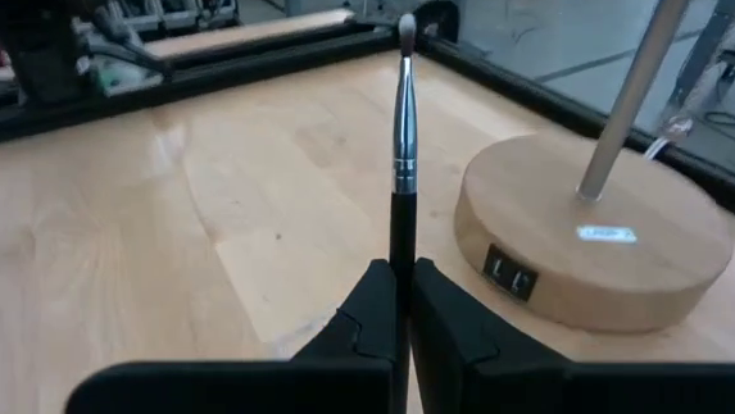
The distance separating the surface at (207, 309) and the surface at (87, 42) is roughly 28.4 centimeters.
The camera is separated from the surface at (234, 131) by 34.8 centimeters.
Between the surface at (207, 309) and the surface at (87, 42), the greater distance from the camera belongs to the surface at (87, 42).
Comparing the surface at (105, 327) and the surface at (711, 123), the more distant object is the surface at (711, 123).
The camera is separated from the surface at (602, 53) by 276.4 centimeters.
distance from the surface at (693, 112) to the surface at (234, 131) is roughly 262.4 centimeters
The distance from the camera to the surface at (693, 112) is 219.0 centimeters.
